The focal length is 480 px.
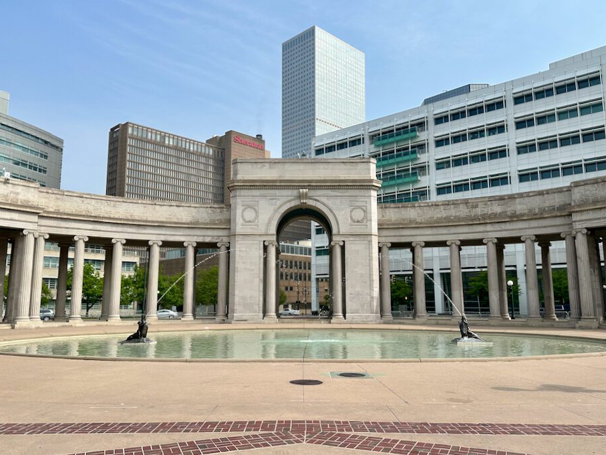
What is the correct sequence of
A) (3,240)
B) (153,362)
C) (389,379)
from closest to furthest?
(389,379)
(153,362)
(3,240)

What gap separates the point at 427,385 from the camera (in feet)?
45.5

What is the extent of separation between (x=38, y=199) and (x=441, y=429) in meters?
47.1

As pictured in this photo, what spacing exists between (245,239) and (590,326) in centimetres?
3278

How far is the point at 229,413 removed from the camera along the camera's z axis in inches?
403

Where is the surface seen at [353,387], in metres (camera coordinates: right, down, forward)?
(1.41, 4.49, 13.50)

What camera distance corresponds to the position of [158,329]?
37.8 m

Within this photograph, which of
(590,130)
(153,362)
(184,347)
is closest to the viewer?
(153,362)

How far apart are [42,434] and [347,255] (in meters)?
43.5

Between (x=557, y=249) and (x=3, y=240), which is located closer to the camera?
(x=3, y=240)

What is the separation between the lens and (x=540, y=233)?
47.5 metres

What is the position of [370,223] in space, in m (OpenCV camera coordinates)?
(7.18, -0.46, 51.16)

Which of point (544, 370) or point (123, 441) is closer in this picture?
point (123, 441)

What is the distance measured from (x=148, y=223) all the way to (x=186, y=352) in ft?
104

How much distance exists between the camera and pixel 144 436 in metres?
8.59

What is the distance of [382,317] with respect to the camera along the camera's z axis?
52.0 metres

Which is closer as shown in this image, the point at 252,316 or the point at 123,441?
the point at 123,441

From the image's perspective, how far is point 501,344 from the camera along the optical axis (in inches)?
1094

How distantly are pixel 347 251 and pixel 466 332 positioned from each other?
76.8 feet

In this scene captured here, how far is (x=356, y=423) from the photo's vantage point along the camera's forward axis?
9562 mm

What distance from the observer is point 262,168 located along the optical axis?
5260cm

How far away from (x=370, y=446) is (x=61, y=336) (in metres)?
29.4

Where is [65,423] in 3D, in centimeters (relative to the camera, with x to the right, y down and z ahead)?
(-476, 391, 951)
